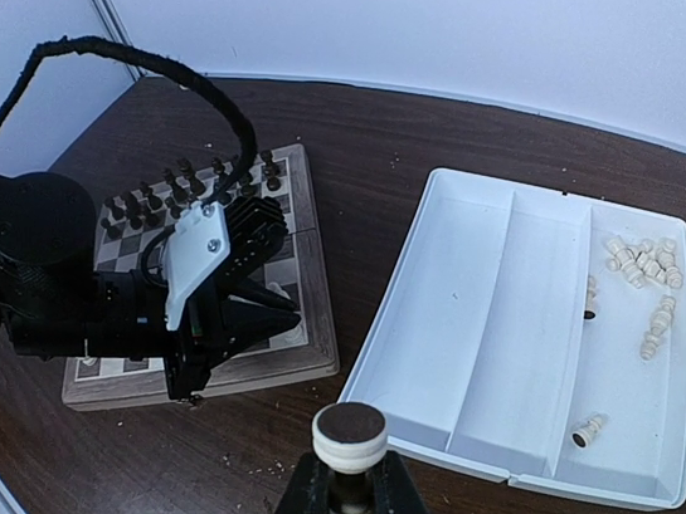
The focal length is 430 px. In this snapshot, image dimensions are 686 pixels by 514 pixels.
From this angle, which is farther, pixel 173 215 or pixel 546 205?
pixel 173 215

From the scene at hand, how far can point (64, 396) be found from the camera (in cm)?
35.6

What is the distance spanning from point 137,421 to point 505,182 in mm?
426

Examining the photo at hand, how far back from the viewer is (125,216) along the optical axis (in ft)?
1.621

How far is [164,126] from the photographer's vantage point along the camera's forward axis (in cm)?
64.9

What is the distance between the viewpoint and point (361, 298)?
0.397 meters

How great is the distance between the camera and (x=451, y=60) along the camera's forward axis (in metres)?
0.534

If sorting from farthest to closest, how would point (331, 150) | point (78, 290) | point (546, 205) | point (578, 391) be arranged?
point (331, 150) → point (546, 205) → point (578, 391) → point (78, 290)

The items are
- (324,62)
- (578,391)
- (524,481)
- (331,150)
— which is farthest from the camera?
(324,62)

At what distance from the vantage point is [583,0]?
380 millimetres

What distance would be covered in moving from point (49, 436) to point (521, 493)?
0.458 metres

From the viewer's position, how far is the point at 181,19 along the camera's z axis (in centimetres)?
66.8

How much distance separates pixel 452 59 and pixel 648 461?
52.6 cm

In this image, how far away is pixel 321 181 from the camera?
497mm

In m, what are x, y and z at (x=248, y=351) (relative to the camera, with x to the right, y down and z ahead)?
(-0.081, 0.082, 0.357)

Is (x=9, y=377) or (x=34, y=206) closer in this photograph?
(x=34, y=206)

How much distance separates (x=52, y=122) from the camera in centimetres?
69.5

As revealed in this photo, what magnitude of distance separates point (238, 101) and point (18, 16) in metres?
0.486

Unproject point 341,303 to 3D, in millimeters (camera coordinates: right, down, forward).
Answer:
(-1, 43, 398)

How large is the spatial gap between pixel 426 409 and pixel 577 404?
12.6 centimetres

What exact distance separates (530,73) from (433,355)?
39.4 cm

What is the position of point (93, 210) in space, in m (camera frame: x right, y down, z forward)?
(-0.123, -0.022, 0.185)
